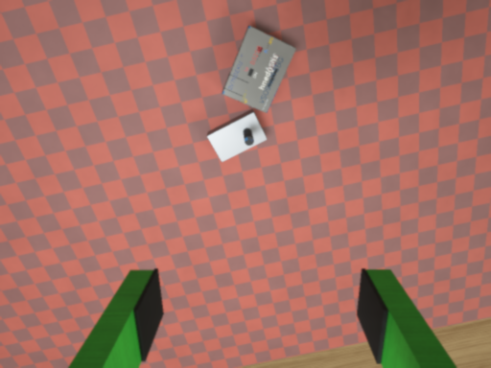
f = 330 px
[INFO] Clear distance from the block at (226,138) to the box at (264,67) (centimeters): 0.5
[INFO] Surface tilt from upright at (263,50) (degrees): 90
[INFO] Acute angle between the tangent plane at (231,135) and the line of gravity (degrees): 90
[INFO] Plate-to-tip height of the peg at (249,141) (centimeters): 4.0
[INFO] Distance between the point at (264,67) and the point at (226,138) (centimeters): 10.0
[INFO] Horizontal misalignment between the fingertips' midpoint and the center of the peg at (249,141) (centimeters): 2.6
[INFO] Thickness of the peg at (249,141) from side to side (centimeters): 1.2
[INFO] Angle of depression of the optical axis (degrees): 66
